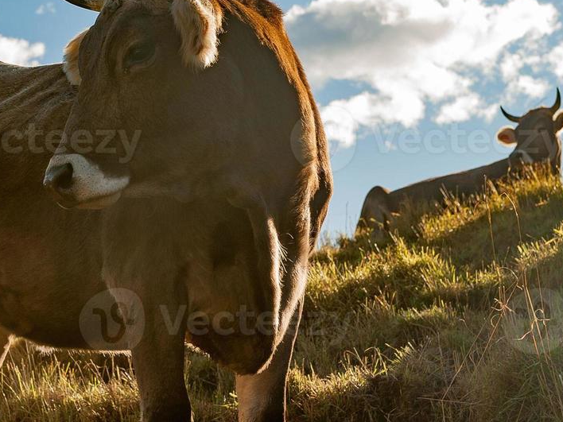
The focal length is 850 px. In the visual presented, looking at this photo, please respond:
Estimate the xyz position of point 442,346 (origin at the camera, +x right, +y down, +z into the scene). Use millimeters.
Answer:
(1092, 925, 6145)

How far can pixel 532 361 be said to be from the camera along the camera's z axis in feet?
17.2

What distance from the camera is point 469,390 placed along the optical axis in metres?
5.23

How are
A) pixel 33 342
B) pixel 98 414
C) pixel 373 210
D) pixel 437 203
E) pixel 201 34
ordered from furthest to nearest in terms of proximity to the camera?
1. pixel 373 210
2. pixel 437 203
3. pixel 98 414
4. pixel 33 342
5. pixel 201 34

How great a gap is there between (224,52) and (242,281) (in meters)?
1.03

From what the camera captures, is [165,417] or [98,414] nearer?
[165,417]

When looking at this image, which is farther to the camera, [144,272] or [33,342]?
[33,342]

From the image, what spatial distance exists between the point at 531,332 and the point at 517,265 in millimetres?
2605

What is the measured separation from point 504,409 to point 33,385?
4.03 metres

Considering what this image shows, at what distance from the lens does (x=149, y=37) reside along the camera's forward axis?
3.61m

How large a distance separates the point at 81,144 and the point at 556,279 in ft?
16.4

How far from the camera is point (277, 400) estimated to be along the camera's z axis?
412 cm

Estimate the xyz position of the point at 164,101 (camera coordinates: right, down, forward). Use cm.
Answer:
(-51, -47, 364)

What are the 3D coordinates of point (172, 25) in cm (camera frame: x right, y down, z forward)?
(-47, -80, 363)

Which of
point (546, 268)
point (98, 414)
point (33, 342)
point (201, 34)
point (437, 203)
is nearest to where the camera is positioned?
point (201, 34)

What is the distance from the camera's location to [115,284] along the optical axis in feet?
12.7

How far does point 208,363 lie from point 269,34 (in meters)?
3.61

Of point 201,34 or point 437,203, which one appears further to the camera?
point 437,203

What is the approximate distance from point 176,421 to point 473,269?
5364 millimetres

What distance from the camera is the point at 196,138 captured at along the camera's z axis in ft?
12.1

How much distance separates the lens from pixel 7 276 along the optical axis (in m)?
4.46

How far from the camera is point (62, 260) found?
422 cm

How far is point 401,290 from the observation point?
8.03 m
